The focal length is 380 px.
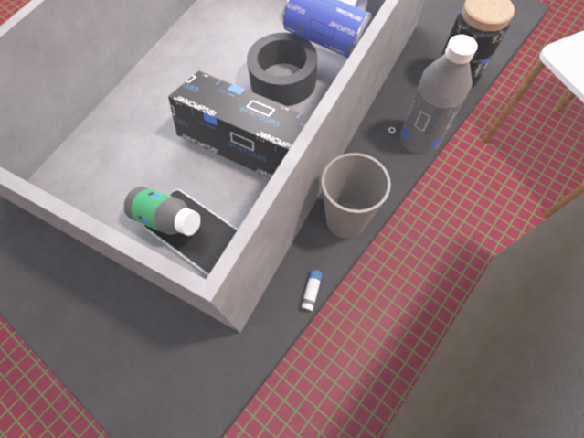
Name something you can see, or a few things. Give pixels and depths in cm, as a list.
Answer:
- battery [312,290]: 47.2 cm
- can [326,23]: 54.8 cm
- cup [353,191]: 50.8 cm

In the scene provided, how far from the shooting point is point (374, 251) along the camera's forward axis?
141.3 cm

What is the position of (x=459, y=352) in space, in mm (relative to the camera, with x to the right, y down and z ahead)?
(444, 354, 1019)

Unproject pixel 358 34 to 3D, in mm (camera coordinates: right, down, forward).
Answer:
(94, -260, 541)

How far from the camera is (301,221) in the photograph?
50.8 cm

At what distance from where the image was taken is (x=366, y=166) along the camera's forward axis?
0.46 m

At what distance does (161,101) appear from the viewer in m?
0.62

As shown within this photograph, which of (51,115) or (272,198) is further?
(51,115)

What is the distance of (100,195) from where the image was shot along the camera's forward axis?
1.796 ft

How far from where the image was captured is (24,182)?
0.36 m

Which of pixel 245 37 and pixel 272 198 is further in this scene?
pixel 245 37

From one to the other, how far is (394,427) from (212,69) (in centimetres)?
106.7

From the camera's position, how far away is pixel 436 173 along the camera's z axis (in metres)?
1.55

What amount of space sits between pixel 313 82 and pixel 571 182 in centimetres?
141.0

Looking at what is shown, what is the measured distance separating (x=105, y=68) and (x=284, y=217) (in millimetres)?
409

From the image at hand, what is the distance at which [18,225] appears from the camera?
53.4 cm

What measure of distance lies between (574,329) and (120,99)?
78.7 cm
